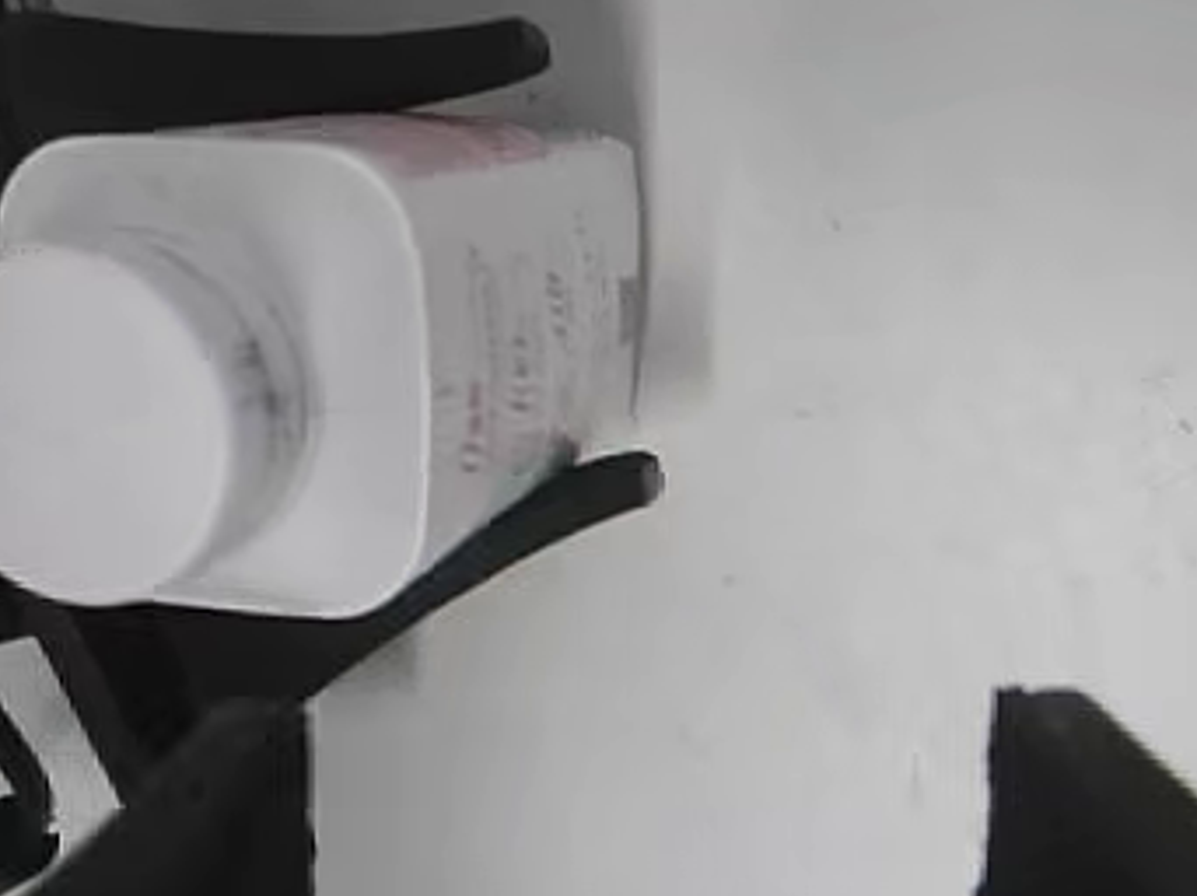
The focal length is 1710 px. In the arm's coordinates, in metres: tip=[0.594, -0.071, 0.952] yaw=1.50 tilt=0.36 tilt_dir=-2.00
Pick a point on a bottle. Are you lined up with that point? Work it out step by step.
Bottle: at (250, 369)
Spot straight below the gripper: (988, 320)
Error right in the image ≈ -0.057 m
Error up in the image ≈ 0.017 m (measured in the arm's xy plane; from this camera angle, the point appears below the landing spot)
Image right, in the arm's axes = (cos(yaw), sin(yaw)) = (cos(1.50), sin(1.50)) = (0.071, 0.997)
Image up, in the arm's axes = (-sin(yaw), cos(yaw)) = (-0.997, 0.071)
Move = error right × image right + error up × image up = -0.057 × (0.071, 0.997) + 0.017 × (-0.997, 0.071) = (-0.021, -0.056) m
New position = tip + move = (0.594, -0.071) + (-0.021, -0.056) = (0.573, -0.127) m
Distance to move = √((-0.021)² + (-0.056)²) = 0.060 m
Lined up (within 0.02 m)? 0.060 ≥ 0.02, so no
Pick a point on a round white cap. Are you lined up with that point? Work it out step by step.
Round white cap: at (103, 425)
Spot straight below the gripper: (988, 320)
Error right in the image ≈ -0.073 m
Error up in the image ≈ 0.011 m (measured in the arm's xy plane; from this camera angle, the point appears below the landing spot)
Image right, in the arm's axes = (cos(yaw), sin(yaw)) = (cos(1.50), sin(1.50)) = (0.071, 0.997)
Image up, in the arm's axes = (-sin(yaw), cos(yaw)) = (-0.997, 0.071)
Move = error right × image right + error up × image up = -0.073 × (0.071, 0.997) + 0.011 × (-0.997, 0.071) = (-0.016, -0.072) m
New position = tip + move = (0.594, -0.071) + (-0.016, -0.072) = (0.578, -0.143) m
Distance to move = √((-0.016)² + (-0.072)²) = 0.074 m
Lined up (within 0.02 m)? 0.074 ≥ 0.02, so no
